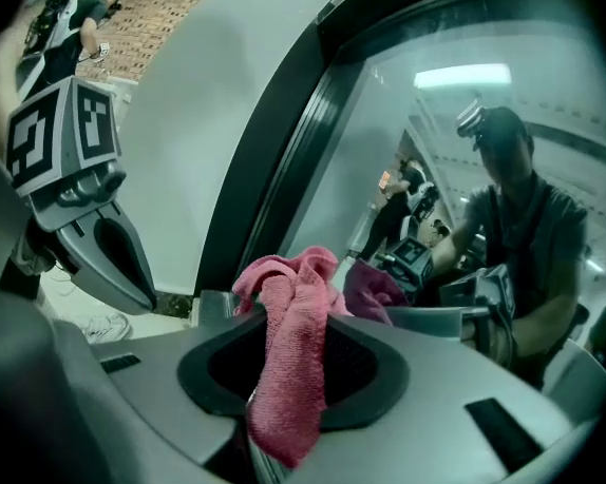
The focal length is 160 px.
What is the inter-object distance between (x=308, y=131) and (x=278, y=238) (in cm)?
27.1

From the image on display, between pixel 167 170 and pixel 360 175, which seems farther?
pixel 360 175

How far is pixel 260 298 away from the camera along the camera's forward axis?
106 mm

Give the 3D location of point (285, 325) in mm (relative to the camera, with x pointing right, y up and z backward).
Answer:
(-10, -52, -92)

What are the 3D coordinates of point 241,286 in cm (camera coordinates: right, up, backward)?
(-5.3, -3.8, -12.9)

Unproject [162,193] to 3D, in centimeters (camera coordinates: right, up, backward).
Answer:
(-30.4, 10.4, -26.4)

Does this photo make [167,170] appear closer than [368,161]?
Yes

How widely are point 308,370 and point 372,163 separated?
0.55m

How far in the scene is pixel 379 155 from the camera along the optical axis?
1.523 ft

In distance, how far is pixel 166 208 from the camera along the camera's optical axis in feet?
0.92

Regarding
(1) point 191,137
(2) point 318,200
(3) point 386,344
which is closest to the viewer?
(3) point 386,344

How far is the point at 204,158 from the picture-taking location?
27.3 cm

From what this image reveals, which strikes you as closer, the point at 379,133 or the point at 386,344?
the point at 386,344

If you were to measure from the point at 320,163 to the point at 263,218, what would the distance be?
0.20 metres

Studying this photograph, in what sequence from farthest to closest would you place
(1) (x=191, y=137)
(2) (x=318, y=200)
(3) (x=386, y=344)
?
(2) (x=318, y=200) → (1) (x=191, y=137) → (3) (x=386, y=344)

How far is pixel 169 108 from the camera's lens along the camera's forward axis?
195mm

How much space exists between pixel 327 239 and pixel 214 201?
34.4 cm

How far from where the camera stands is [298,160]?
337 mm

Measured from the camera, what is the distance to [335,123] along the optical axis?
338 mm

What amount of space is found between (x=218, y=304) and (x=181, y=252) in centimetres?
16.0

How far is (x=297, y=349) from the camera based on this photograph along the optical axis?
0.274ft

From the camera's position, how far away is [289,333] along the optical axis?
3.48 inches

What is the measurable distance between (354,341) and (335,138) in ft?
1.40
